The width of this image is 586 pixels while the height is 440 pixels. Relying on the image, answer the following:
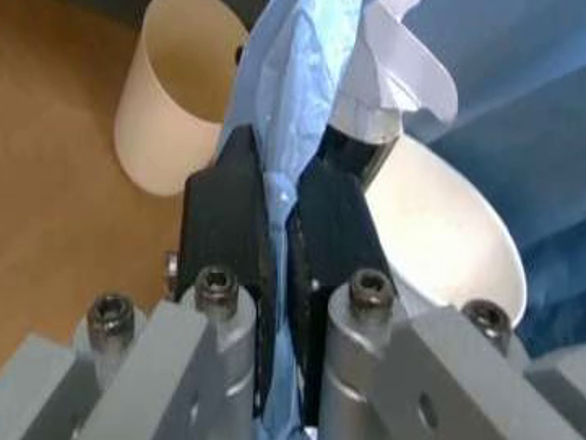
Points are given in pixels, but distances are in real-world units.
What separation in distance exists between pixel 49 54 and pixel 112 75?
13.0 centimetres

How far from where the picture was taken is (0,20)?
3.065 feet

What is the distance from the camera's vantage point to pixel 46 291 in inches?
33.00

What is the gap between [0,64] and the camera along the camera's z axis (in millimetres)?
908

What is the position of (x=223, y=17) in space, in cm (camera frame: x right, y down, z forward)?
(-12.9, -28.1, 94.7)

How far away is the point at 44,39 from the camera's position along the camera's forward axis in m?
0.977

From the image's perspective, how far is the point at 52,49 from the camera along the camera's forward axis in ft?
3.216

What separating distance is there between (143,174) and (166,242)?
0.353 ft

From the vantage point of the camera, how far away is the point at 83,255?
2.930ft

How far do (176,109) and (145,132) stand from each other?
0.338ft

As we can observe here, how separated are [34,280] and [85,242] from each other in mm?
101

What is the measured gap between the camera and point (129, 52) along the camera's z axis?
42.78 inches

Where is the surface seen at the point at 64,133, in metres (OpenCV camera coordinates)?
(-0.432, -0.120, 0.942)

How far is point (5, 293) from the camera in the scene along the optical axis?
80.1 cm
